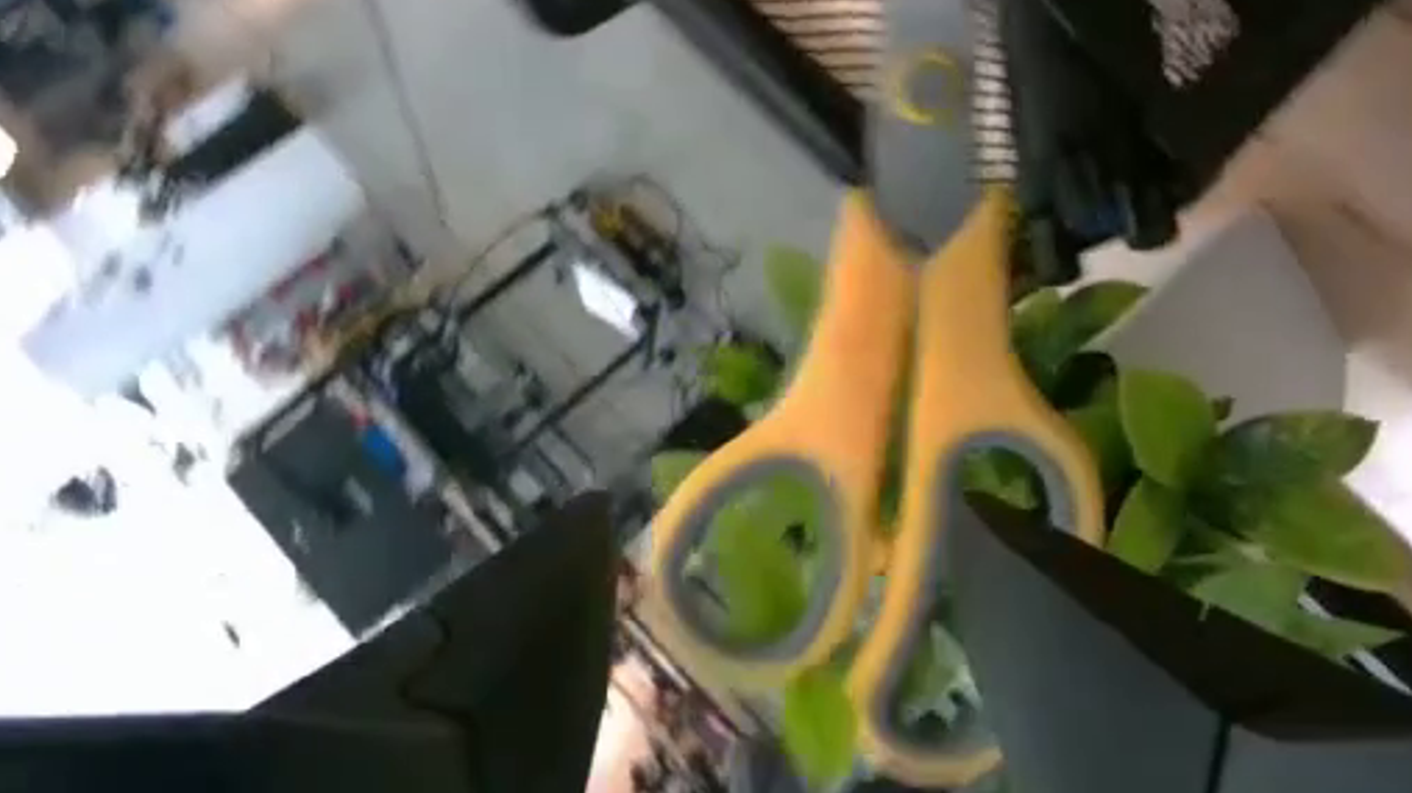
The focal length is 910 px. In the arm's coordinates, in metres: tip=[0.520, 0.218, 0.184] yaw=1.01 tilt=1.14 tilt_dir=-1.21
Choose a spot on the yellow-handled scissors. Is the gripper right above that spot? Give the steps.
Yellow-handled scissors: pixel (939, 265)
Going straight down, the gripper lands at: (1168, 234)
Error right in the picture ~ -0.022 m
Error up in the picture ~ -0.020 m
Picture right, in the arm's axes = (cos(yaw), sin(yaw)) = (cos(1.01), sin(1.01)) = (0.532, 0.847)
Picture up, in the arm's axes = (-sin(yaw), cos(yaw)) = (-0.847, 0.532)
Move = error right * picture right + error up * picture up = -0.022 * (0.532, 0.847) + (-0.020) * (-0.847, 0.532) = (0.005, -0.029) m
Goal = tip + move = (0.520, 0.218) + (0.005, -0.029) = (0.525, 0.189) m
Length of the move = sqrt(0.005**2 + (-0.029)**2) = 0.029 m
Lined up (within 0.02 m)? 0.029 >= 0.02, so no
